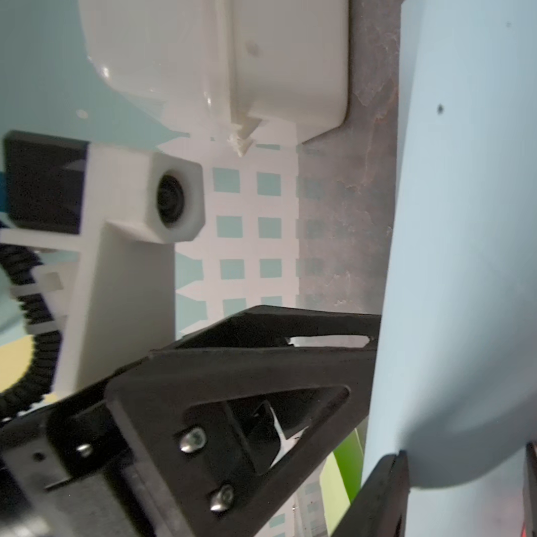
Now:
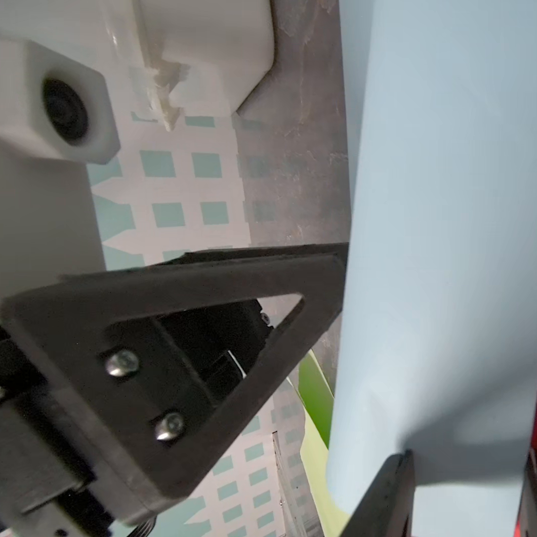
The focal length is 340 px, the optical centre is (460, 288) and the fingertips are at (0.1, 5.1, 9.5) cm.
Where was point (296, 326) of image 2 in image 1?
[340, 415]
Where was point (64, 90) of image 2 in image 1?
[171, 183]
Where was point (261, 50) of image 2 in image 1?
[334, 108]
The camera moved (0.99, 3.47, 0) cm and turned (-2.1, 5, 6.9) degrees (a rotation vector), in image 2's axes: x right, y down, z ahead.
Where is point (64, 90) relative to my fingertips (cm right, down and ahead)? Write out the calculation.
Match in image 1: (171, 183)
Lens distortion: small
With the camera's turn undone = (171, 183) rotated by (2.1, -5, -6.9) degrees = (99, 201)
Disparity in y = 201 − 90 = 111 px
Pixels from centre = 201 − 288 = -87 px
Depth = (focal length × move down − pixels from centre × move ahead) / disparity = (340 × 3.47 − (-87) × 0) / 111 = (1179.8 − 0) / 111 = 1179.8 / 111 = 10.6 cm
Right of the camera ≈ -12.4 cm
Down from the camera ≈ -5.8 cm
Offset = (right, down, depth) − fingertips = (-12.4, -5.8, 10.6) − (0.1, 5.1, 9.5) = (-12.5, -10.9, 1.1) cm
Between the fingers? no
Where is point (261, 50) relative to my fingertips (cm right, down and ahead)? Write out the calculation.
Match in image 1: (334, 108)
Lens distortion: small
With the camera's turn undone = (334, 108) rotated by (2.1, -5, -6.9) degrees = (273, 103)
Disparity in y = 103 − 50 = 53 px
Pixels from centre = 103 − 288 = -185 px
Depth = (focal length × move down − pixels from centre × move ahead) / disparity = (340 × 3.47 − (-185) × 0) / 53 = (1179.8 − 0) / 53 = 1179.8 / 53 = 22.3 cm
Right of the camera ≈ -13.1 cm
Down from the camera ≈ -14.6 cm
Offset = (right, down, depth) − fingertips = (-13.1, -14.6, 22.3) − (0.1, 5.1, 9.5) = (-13.2, -19.7, 12.8) cm
Between the fingers? no
